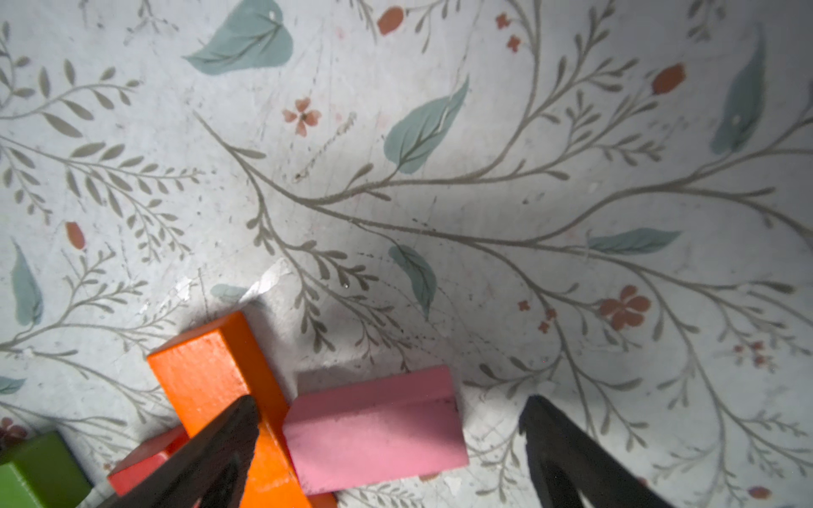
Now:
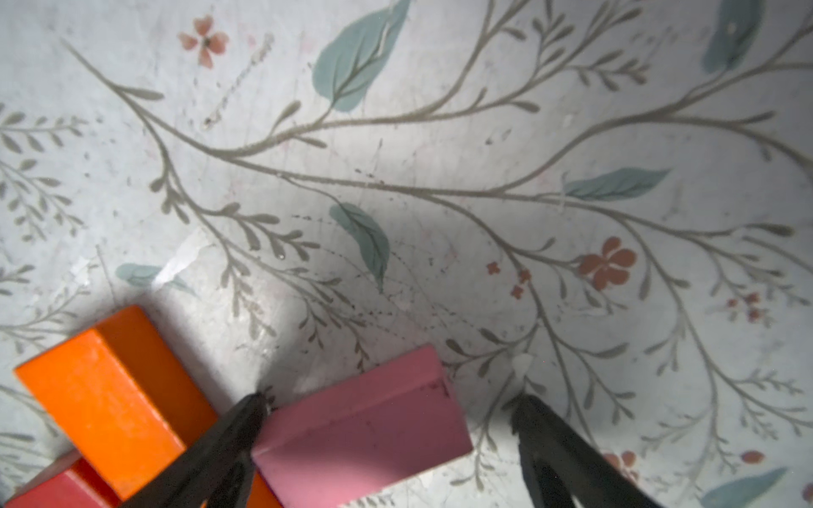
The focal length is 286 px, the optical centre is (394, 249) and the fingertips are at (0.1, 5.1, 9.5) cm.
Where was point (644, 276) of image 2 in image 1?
[657, 320]
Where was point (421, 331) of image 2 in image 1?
[459, 355]
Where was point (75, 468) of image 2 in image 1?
[166, 450]
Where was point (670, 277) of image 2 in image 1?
[681, 322]
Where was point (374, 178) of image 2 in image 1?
[427, 227]
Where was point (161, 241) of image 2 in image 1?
[250, 267]
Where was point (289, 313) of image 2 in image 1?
[348, 333]
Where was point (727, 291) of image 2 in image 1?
[733, 338]
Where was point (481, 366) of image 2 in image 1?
[509, 389]
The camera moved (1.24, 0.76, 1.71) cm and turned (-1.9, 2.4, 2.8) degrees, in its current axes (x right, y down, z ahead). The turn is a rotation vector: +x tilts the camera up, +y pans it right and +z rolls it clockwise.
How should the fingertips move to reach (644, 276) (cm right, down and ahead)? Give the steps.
In image 1: (657, 320)
Lens distortion: small, but non-square pixels can throw off triangulation
Estimated depth ≈ 8.8 cm
Right of the camera = (x - centre x) × depth / focal length = (644 - 394) × 8.8 / 286 = 7.7 cm
Down from the camera = (y - centre y) × depth / focal length = (276 - 249) × 8.8 / 286 = 0.8 cm
From the fingertips = (right, down, depth) - fingertips = (7.7, 0.8, 8.8) - (0.1, 5.1, 9.5) = (7.6, -4.3, -0.7) cm
Between the fingers? no
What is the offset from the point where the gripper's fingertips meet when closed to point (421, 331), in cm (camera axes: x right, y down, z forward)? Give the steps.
In image 1: (459, 355)
Lens distortion: small
With the camera's turn undone = (459, 355) rotated by (1.9, -2.4, -2.8) degrees = (451, 341)
Disparity in x = 451 - 421 = 30 px
Pixels from centre = 451 - 394 = 57 px
Depth = (focal length × move right - pixels from centre × move ahead) / disparity = (286 × 1.24 - 57 × 1.71) / 30 = (354.64 - 97.47) / 30 = 257.17 / 30 = 8.6 cm
Right of the camera ≈ 0.8 cm
Down from the camera ≈ 2.3 cm
From the fingertips = (right, down, depth) - fingertips = (0.8, 2.3, 8.6) - (0.1, 5.1, 9.5) = (0.7, -2.8, -0.9) cm
Between the fingers? no
